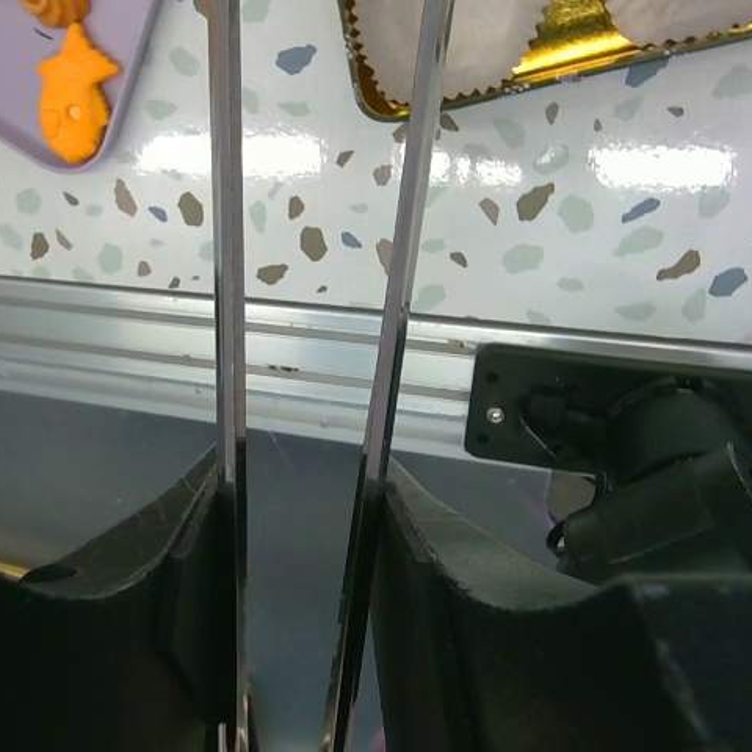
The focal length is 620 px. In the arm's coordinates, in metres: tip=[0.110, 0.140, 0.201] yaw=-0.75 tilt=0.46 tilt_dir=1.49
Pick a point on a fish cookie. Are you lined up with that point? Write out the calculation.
Fish cookie: pixel (74, 110)
Where the gripper would land: (415, 236)
Offset right in the picture ≈ -0.173 m
Offset up in the picture ≈ 0.056 m
Picture right, in the arm's axes = (cos(yaw), sin(yaw)) = (cos(-0.75), sin(-0.75)) = (0.732, -0.682)
Picture up, in the arm's axes = (-sin(yaw), cos(yaw)) = (0.682, 0.732)
Move = offset right * picture right + offset up * picture up = -0.173 * (0.732, -0.682) + 0.056 * (0.682, 0.732) = (-0.088, 0.159) m
New position = tip + move = (0.110, 0.140) + (-0.088, 0.159) = (0.022, 0.299) m
Length of the move = sqrt((-0.088)^2 + 0.159^2) = 0.182 m
Lined up (within 0.02 m)? 0.182 >= 0.02, so no
